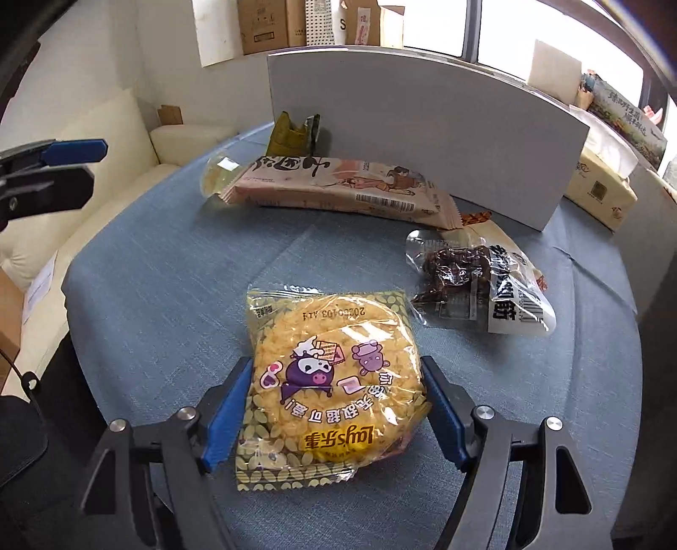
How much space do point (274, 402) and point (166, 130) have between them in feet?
4.103

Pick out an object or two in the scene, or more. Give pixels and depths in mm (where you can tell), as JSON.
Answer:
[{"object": "blue tablecloth", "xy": [169, 262], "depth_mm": 170}, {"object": "tissue box", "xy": [601, 191]}]

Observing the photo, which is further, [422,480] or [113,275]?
[113,275]

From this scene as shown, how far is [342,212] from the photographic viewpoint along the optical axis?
0.194 m

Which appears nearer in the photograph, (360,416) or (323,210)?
(360,416)

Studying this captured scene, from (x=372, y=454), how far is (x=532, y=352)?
0.381 ft

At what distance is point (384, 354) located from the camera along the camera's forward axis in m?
0.107

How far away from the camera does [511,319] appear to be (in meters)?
0.116

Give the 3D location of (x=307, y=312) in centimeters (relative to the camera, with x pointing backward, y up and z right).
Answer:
(-12.1, -0.9, -1.2)

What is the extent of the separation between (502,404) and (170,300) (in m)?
0.211

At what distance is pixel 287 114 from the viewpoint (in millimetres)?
198

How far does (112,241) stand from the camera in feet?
0.639

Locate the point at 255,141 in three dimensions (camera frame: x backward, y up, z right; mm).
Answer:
(-296, 204, -105)

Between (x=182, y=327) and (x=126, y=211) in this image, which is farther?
(x=126, y=211)

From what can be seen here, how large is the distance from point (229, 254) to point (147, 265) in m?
0.077

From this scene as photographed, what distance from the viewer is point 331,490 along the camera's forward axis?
0.091m

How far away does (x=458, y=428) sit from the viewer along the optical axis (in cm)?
6.6

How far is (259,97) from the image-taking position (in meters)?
0.556
